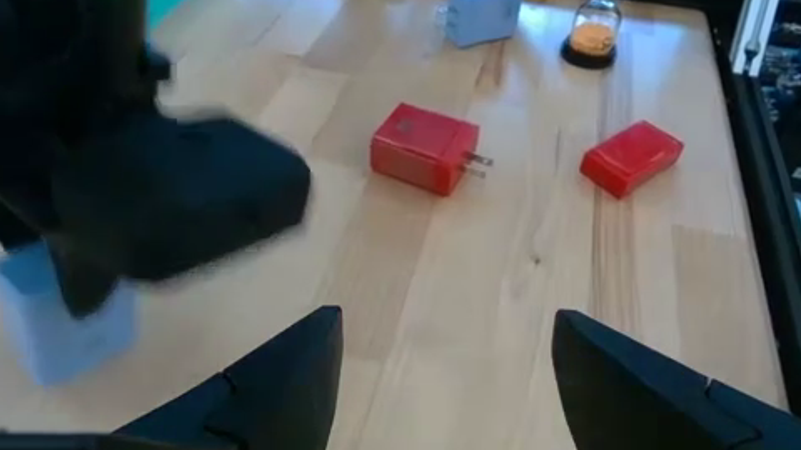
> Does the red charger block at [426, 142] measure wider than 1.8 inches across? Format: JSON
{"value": true}
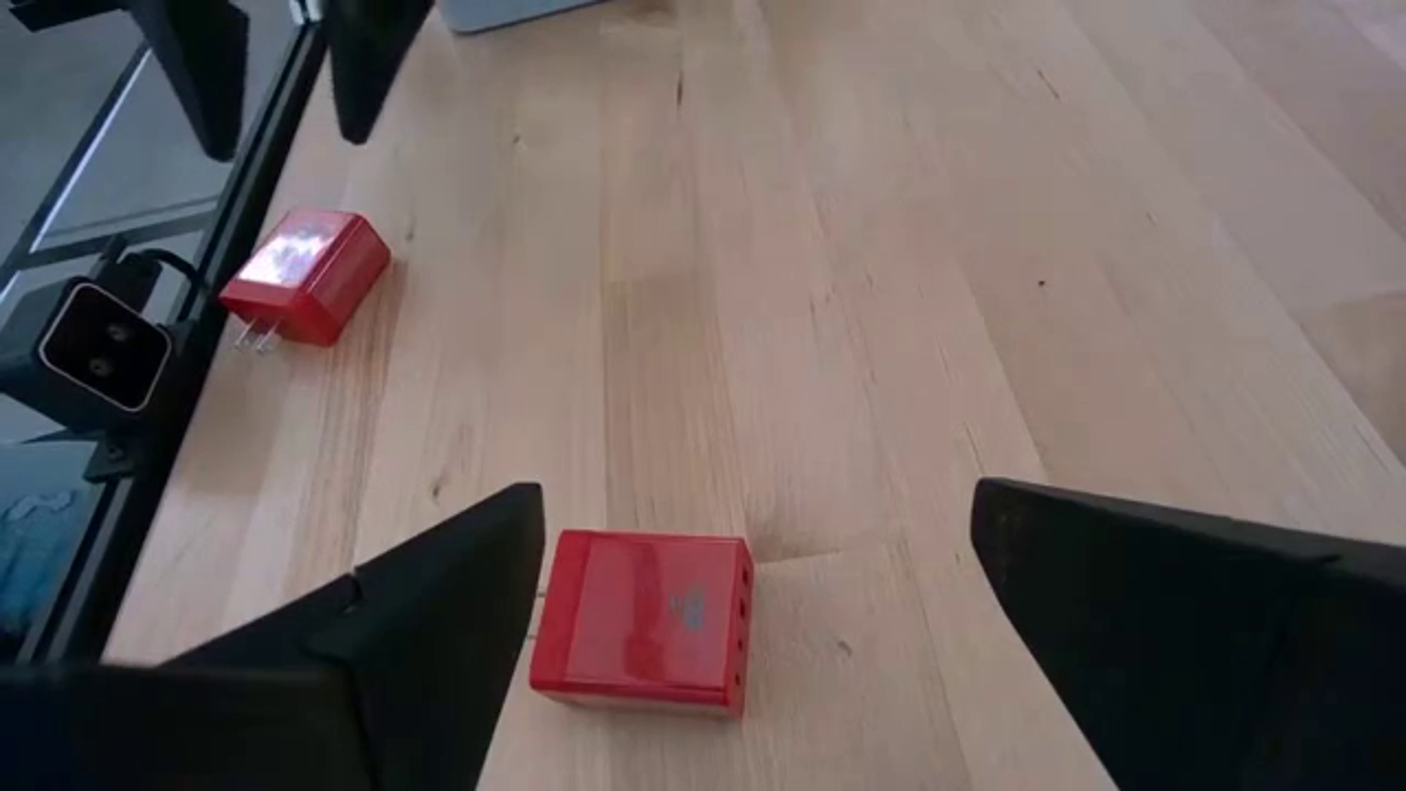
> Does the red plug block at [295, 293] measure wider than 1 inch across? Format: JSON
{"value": true}
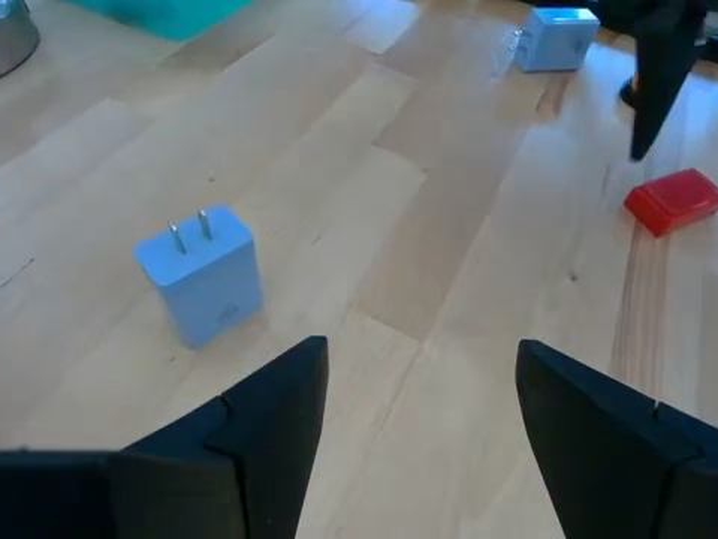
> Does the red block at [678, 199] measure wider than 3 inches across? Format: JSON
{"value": false}
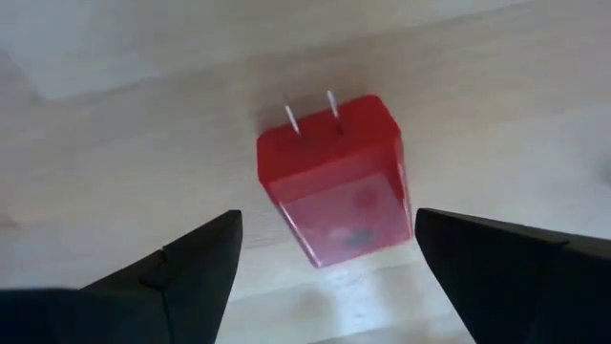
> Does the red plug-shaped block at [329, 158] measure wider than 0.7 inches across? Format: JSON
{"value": true}
